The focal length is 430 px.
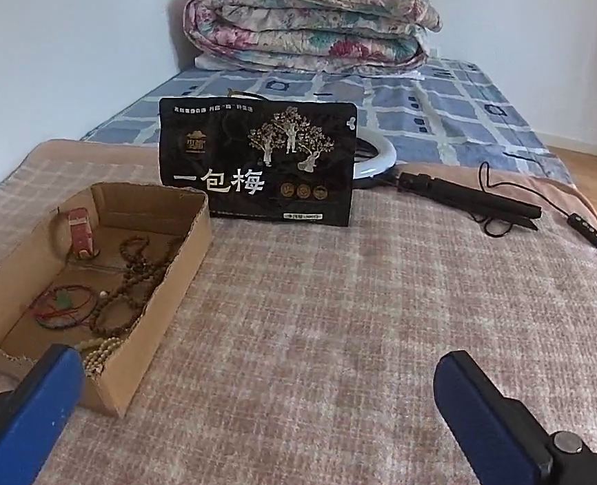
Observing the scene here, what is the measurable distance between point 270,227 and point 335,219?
0.260 feet

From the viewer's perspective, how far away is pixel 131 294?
403 millimetres

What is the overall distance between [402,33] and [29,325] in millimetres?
1132

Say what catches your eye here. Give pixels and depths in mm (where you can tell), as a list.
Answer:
- box (86, 290): 404 mm
- cable (537, 191)

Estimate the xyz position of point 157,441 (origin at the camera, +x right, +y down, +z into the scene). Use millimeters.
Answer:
(-102, 152, 282)

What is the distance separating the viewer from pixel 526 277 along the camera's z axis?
0.444m

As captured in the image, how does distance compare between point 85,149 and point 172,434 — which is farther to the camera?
point 85,149

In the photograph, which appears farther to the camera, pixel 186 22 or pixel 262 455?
pixel 186 22

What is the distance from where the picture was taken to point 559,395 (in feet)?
1.027

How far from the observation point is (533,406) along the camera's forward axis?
309 millimetres

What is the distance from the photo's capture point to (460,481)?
0.261 metres

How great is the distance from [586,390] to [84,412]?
44.3cm

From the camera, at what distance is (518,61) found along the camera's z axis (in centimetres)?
145.6

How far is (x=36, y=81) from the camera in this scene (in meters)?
0.638

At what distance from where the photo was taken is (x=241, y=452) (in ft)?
0.930

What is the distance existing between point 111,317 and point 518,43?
5.677 feet

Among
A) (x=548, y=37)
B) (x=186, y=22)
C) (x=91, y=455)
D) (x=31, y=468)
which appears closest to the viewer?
(x=31, y=468)

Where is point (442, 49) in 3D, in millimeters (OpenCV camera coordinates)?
(591, -755, 1495)
